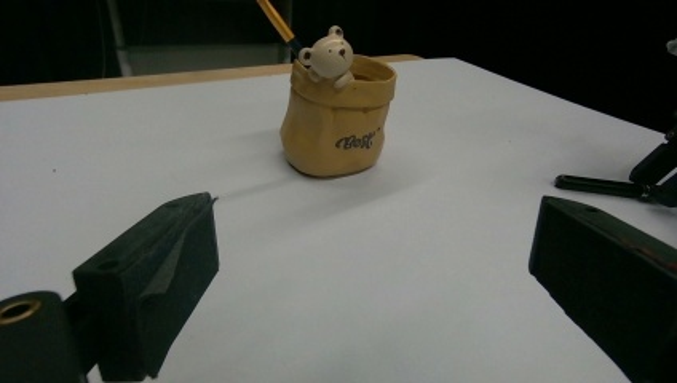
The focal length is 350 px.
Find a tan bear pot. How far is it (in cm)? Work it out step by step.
Location: (332, 136)
Opposite edges: (288, 106), (383, 125)
Size in pixels = √((383 - 288)² + (125 - 106)²) = 97 px
True size ≈ 7.3 cm
Depth = focal length × true size / size in pixels = 350 × 7.3 / 97 = 26.3 cm
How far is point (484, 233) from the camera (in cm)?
23.9
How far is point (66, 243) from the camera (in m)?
0.186
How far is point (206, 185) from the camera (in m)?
0.244
